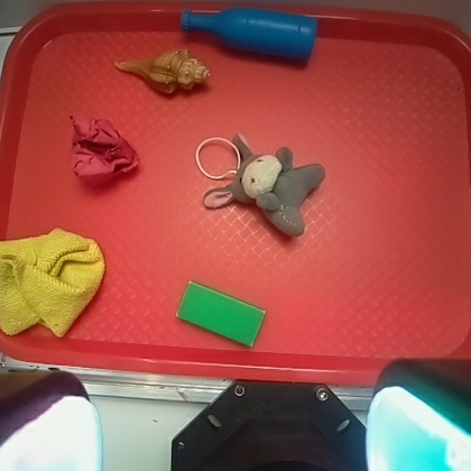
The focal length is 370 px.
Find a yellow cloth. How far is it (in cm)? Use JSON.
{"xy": [38, 277], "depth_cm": 26.0}
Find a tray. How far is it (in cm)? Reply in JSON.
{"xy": [385, 292], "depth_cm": 28.9}
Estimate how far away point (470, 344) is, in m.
0.279
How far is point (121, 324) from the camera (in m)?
0.293
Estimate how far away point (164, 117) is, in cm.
30.8
